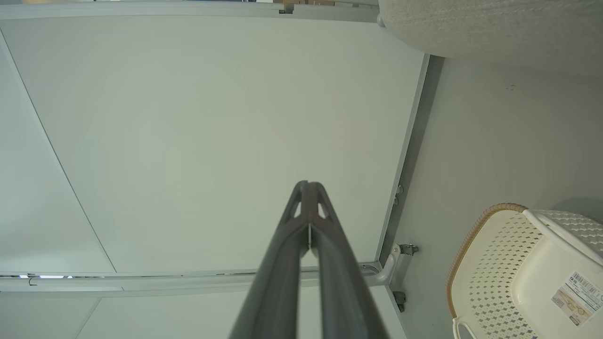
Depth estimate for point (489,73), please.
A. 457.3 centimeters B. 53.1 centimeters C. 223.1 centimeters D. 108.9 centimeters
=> B
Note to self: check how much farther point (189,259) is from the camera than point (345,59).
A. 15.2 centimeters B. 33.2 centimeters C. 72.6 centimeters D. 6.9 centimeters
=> B
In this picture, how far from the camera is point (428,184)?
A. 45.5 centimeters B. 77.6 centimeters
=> B
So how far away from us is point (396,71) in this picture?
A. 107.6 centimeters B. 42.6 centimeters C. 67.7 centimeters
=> C
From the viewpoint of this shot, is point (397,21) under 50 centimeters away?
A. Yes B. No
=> A
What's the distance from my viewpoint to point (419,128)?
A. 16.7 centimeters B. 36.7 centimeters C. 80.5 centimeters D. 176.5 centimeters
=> C
